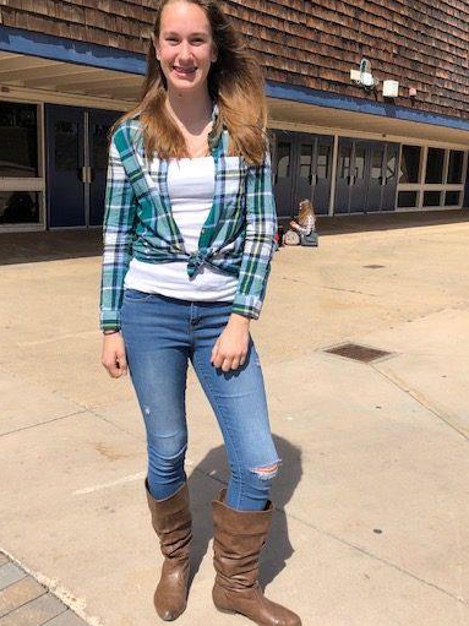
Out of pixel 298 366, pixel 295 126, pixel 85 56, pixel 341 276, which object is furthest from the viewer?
pixel 295 126

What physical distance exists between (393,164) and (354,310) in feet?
45.0

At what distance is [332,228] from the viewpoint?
14.6m

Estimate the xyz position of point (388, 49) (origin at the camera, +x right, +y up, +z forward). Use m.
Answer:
(2.95, 5.02, 12.54)

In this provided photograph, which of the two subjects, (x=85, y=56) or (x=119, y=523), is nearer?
(x=119, y=523)

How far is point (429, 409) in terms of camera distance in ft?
13.3

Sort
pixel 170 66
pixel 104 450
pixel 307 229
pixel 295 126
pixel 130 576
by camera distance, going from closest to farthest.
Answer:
pixel 170 66
pixel 130 576
pixel 104 450
pixel 307 229
pixel 295 126

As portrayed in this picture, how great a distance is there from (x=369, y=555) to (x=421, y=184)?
19866mm

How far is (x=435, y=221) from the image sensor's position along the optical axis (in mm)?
17862

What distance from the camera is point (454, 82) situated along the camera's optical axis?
1468 cm

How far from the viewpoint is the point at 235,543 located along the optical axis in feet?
6.93

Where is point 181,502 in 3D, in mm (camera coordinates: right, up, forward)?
(-174, -627, 2236)

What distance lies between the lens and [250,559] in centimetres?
213

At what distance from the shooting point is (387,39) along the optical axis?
12482 millimetres

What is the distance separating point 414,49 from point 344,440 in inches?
465

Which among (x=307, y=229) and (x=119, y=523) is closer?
(x=119, y=523)

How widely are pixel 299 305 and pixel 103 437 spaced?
3667 mm

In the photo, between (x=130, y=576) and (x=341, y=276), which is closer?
(x=130, y=576)

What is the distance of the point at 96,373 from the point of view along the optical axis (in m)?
4.46

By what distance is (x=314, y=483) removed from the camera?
10.2 ft

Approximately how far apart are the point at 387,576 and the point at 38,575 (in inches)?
48.5

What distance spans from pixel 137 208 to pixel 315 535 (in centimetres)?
150

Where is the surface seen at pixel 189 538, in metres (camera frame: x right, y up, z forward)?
(-0.15, -0.77, 2.31)
